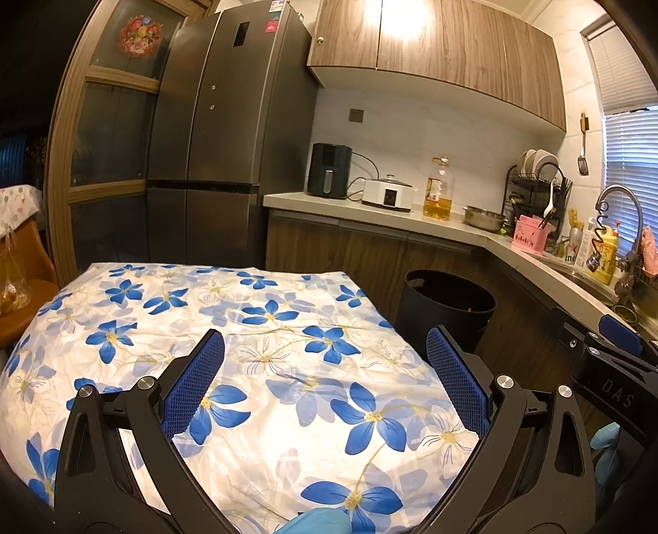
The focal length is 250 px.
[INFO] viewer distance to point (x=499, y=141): 1.196 m.
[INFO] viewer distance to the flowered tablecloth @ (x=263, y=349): 0.350 m.
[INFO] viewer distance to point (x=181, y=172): 0.984 m.
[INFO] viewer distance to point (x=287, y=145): 1.156 m.
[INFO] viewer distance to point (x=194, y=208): 1.021 m.
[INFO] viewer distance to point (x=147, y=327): 0.321 m.
